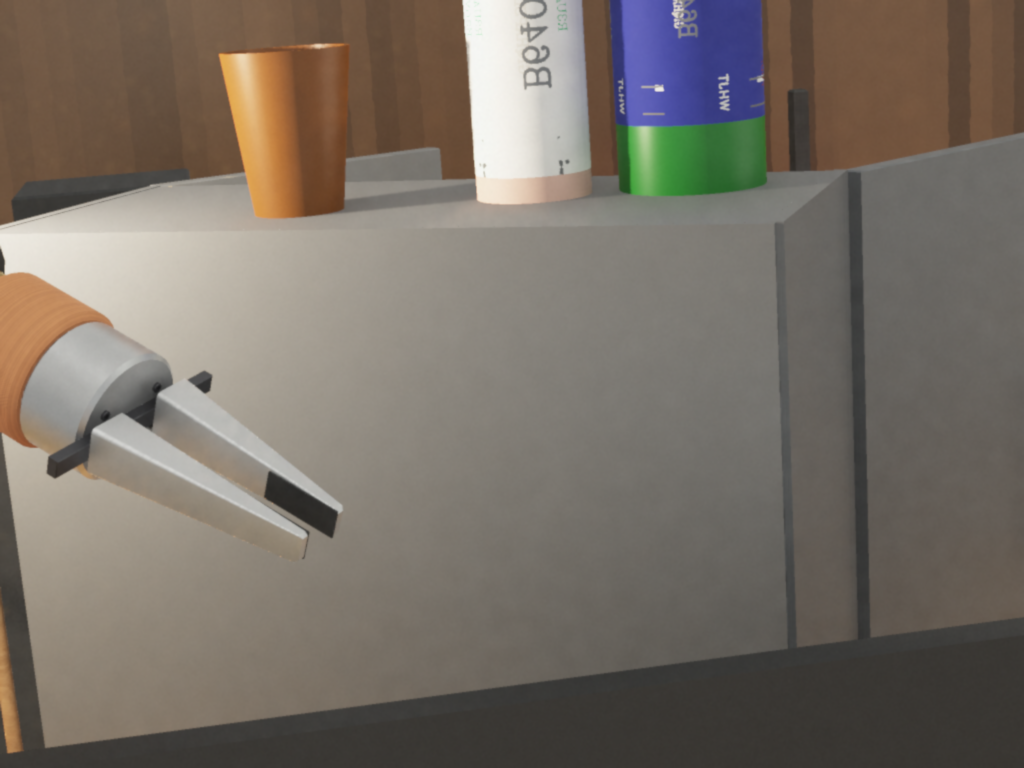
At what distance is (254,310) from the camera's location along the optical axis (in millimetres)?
1005

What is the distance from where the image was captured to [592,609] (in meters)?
0.979

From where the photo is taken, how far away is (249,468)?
2.604 ft

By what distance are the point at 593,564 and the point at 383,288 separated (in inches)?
7.53

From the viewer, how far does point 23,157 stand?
353.0 cm

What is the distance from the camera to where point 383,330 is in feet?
3.218

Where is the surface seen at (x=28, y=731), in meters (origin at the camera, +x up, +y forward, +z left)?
(-0.354, 1.801, 0.493)

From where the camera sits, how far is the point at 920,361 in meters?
1.141

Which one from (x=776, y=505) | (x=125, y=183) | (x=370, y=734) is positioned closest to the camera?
(x=370, y=734)

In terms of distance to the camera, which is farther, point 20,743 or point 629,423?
point 20,743

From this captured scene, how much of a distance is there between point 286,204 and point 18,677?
93.1 cm

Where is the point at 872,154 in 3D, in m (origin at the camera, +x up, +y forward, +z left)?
(0.491, 3.776, -0.771)

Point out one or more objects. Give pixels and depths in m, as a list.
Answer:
- cup (291,126): 1.016 m

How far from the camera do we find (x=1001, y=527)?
4.054 feet

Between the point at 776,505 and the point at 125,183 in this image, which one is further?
the point at 125,183

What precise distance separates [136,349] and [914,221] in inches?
21.14

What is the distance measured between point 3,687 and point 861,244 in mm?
684

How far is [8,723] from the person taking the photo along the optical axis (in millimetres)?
1281
